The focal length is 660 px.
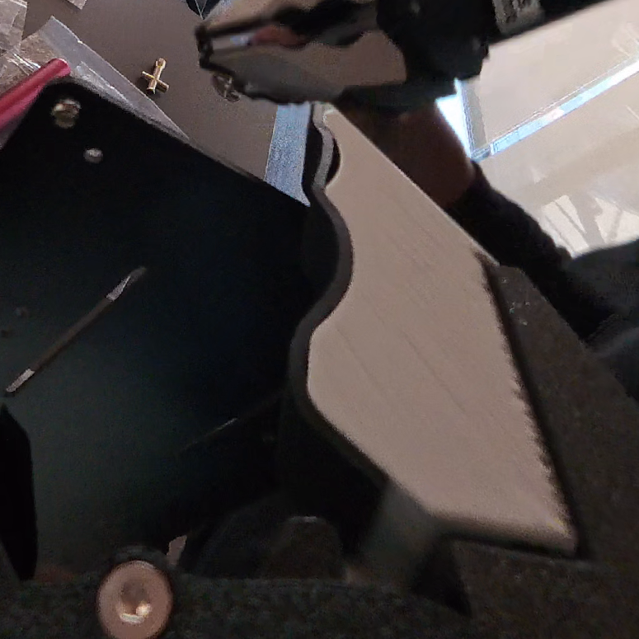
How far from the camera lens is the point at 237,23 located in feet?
0.811

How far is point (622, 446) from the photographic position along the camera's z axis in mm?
83

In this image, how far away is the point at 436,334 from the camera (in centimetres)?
8.9

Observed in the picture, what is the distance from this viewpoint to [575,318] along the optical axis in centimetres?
42.8

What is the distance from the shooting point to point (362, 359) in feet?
0.274

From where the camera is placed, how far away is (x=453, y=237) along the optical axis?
0.104 meters
